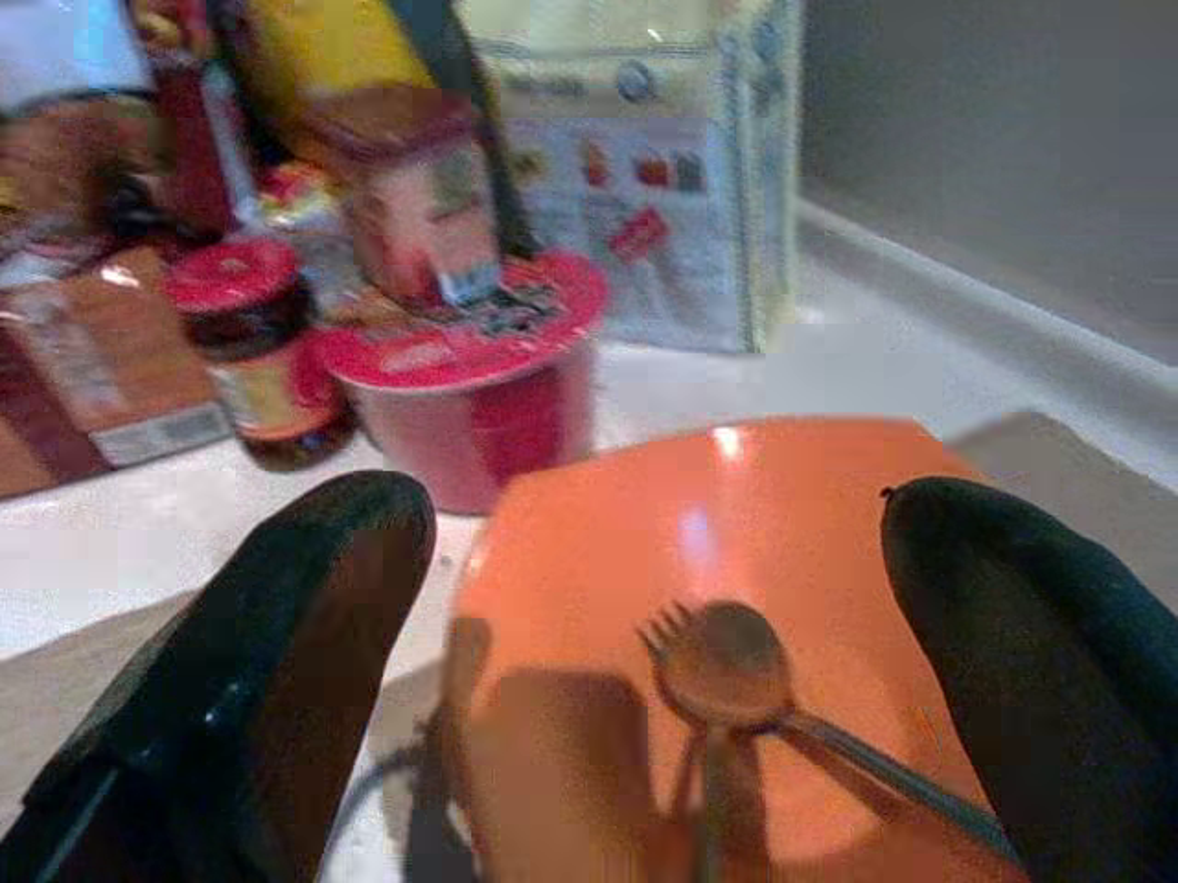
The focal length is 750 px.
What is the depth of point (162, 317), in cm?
36.9
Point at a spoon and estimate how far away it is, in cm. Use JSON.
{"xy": [726, 672], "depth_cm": 25.5}
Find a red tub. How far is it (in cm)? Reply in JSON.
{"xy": [472, 403], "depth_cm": 31.0}
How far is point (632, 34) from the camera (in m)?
0.334
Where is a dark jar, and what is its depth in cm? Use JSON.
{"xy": [240, 295], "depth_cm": 34.3}
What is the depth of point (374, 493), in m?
0.089
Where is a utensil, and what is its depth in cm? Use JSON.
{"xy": [669, 639], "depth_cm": 27.2}
